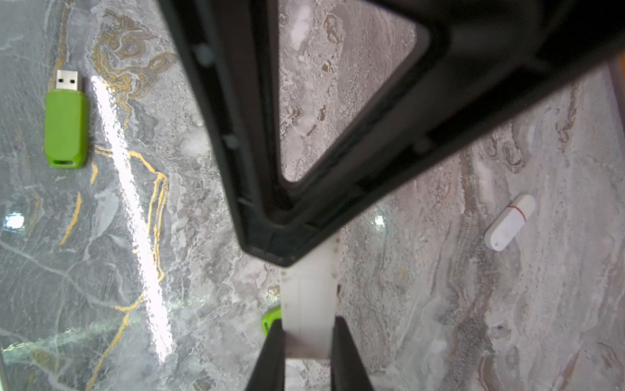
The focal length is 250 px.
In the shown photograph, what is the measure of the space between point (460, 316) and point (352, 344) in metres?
0.19

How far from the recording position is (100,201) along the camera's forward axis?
6.28 inches

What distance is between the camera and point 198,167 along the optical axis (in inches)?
6.81

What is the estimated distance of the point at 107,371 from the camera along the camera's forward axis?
0.528 feet

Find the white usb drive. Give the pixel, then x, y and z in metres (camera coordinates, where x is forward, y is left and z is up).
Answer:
(507,227), at (0.221, -0.165, -0.025)

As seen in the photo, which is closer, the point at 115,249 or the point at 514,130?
the point at 115,249

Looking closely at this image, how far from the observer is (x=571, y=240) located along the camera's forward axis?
248mm

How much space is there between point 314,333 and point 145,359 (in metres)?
0.15

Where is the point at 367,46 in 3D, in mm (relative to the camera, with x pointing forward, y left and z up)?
(201, -44, 110)

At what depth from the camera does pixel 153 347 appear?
0.548 ft

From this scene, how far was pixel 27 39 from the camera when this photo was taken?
150 millimetres

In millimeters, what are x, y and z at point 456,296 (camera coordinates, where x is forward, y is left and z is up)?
(220, -121, -79)

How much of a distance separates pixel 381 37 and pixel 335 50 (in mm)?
42

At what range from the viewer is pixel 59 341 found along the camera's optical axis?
0.509 feet

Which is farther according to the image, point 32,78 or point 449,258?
point 449,258

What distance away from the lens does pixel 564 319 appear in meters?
0.25

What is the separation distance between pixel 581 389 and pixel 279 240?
358 millimetres
